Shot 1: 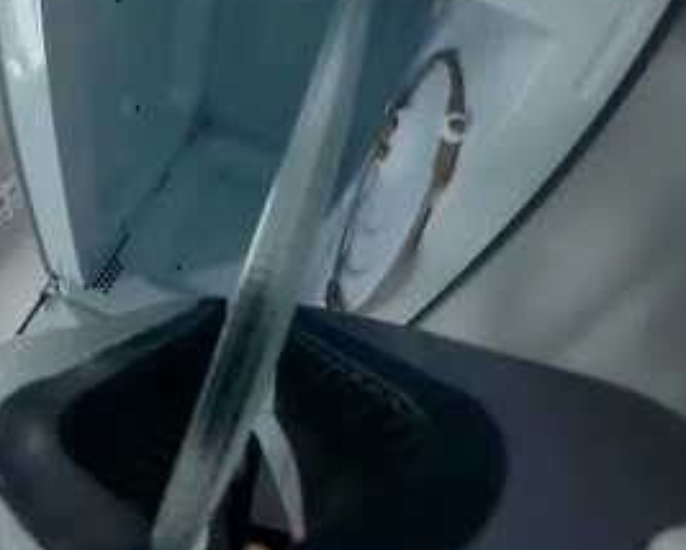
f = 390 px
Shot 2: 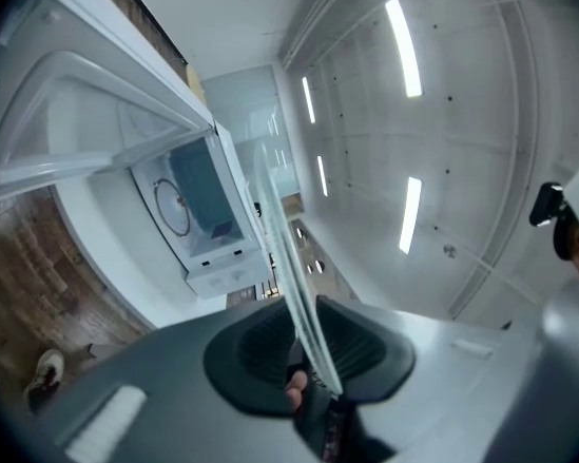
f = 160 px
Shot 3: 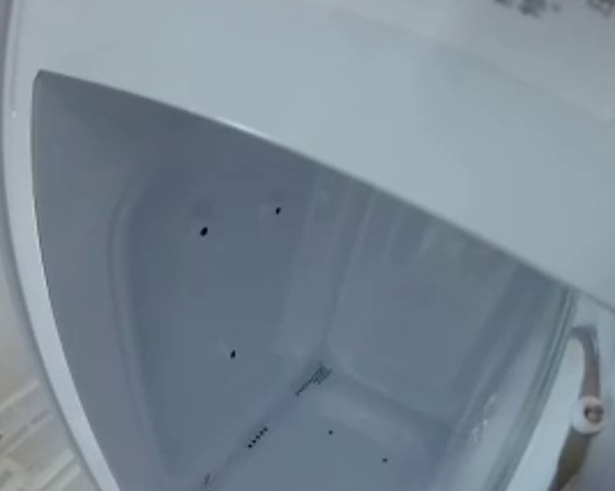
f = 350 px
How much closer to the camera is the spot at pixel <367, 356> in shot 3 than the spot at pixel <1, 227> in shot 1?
1.93 meters
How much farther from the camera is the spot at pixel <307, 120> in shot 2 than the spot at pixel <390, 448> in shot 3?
3.70 meters
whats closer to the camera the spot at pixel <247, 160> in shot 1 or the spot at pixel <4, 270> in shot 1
The spot at pixel <247, 160> in shot 1
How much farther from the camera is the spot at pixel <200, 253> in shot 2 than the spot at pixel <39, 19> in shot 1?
0.31 meters
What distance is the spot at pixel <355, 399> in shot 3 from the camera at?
0.36 meters
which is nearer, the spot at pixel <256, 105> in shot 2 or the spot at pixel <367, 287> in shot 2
The spot at pixel <367, 287> in shot 2
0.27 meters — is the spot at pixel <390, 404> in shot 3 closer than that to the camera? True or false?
False
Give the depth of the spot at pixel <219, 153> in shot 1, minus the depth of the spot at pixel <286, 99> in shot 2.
-3.20 meters
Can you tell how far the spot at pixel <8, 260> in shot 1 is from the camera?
2.28 meters
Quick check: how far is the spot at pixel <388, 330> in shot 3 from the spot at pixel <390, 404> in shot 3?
0.09 meters
